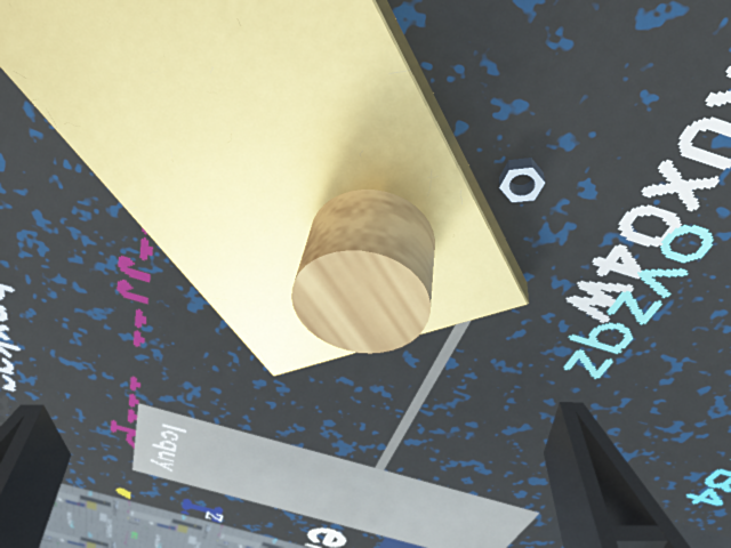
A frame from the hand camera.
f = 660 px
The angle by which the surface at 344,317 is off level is 0 degrees.
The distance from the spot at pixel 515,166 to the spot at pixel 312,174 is 5.1 centimeters.
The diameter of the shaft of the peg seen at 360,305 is 3.4 centimeters.
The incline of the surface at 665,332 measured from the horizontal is 0 degrees.
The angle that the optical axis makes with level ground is 49 degrees.
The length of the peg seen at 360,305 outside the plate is 2.5 centimeters.
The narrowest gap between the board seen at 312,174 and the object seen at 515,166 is 0.6 centimeters.
